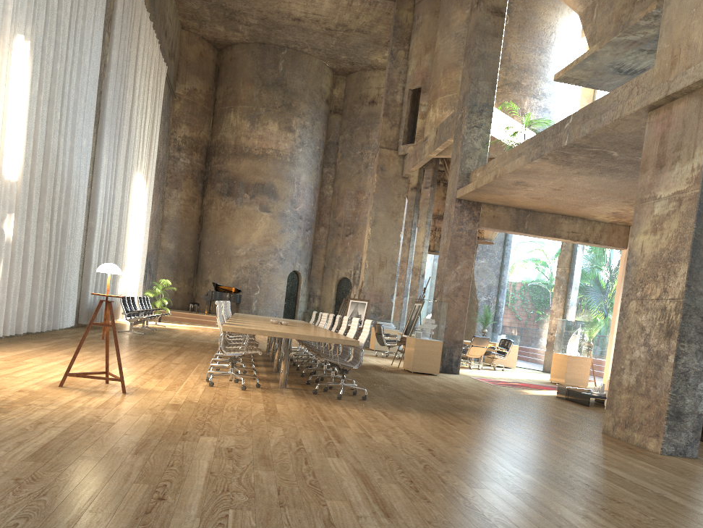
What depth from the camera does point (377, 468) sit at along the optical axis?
439 cm

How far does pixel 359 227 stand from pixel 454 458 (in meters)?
23.1

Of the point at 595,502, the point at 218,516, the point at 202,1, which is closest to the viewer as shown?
the point at 218,516

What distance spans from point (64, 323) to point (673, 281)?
11.1m

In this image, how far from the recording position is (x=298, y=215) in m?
27.7

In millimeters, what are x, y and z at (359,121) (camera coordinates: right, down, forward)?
(367, -6100, 28621)

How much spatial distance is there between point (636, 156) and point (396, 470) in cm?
712

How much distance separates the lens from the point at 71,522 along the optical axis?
2720mm

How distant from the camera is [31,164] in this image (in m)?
10.5

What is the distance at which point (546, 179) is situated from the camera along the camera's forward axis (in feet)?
37.9

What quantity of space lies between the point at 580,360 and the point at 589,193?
4296 millimetres

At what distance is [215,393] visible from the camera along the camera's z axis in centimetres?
701

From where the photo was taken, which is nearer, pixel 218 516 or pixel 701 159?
pixel 218 516

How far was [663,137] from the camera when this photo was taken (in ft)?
24.3

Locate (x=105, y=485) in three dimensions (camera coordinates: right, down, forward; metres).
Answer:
(-1.32, 1.18, 3.30)

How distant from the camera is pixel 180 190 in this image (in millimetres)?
27023

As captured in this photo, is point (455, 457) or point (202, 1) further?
point (202, 1)

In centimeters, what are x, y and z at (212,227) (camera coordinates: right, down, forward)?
(-585, -149, 2739)

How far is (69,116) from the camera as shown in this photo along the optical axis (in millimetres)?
12200

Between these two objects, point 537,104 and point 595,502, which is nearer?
point 595,502

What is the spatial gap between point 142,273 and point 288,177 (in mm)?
8117

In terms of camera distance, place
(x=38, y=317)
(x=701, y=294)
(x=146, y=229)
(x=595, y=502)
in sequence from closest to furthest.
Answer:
(x=595, y=502) → (x=701, y=294) → (x=38, y=317) → (x=146, y=229)

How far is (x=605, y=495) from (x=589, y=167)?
7159mm
